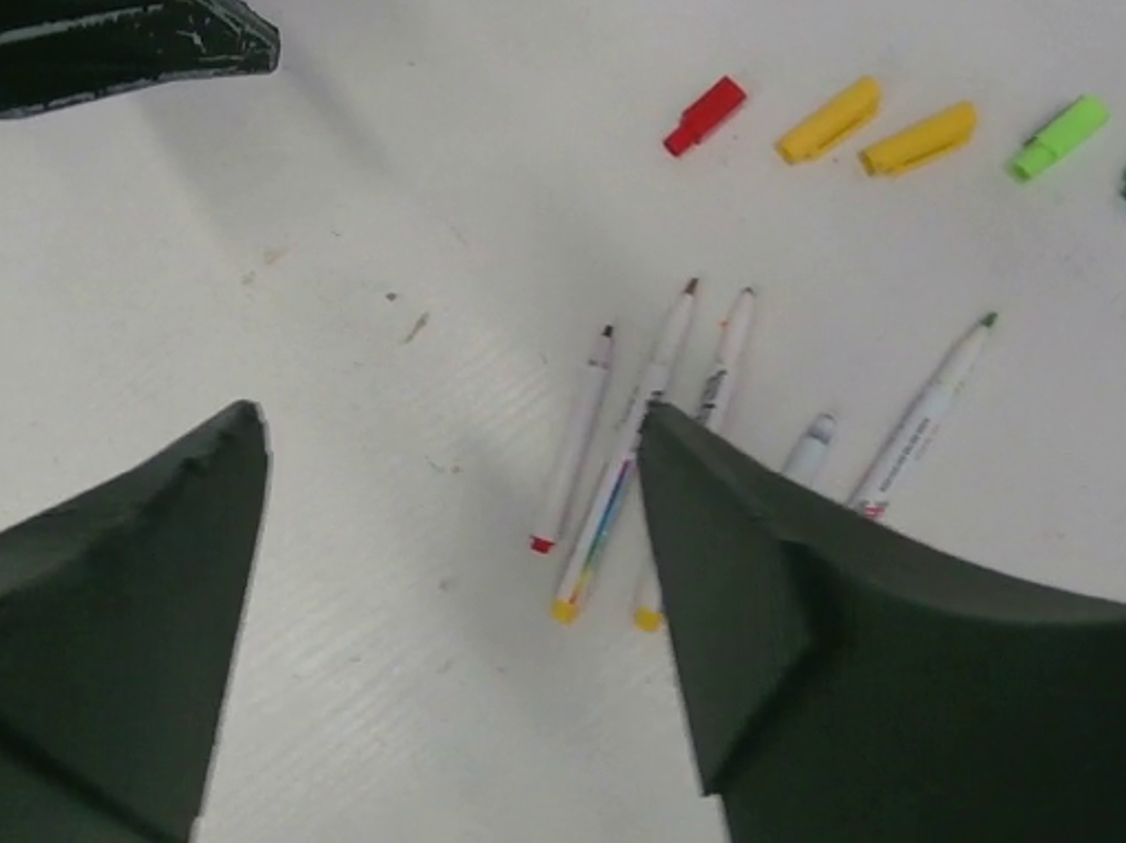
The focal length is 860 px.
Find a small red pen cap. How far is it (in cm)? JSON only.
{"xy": [727, 98], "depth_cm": 32.4}
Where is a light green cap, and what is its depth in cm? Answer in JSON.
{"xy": [1056, 142], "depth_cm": 30.6}
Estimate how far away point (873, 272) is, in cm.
31.9
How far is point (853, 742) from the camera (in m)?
0.069
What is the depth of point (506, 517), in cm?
32.3
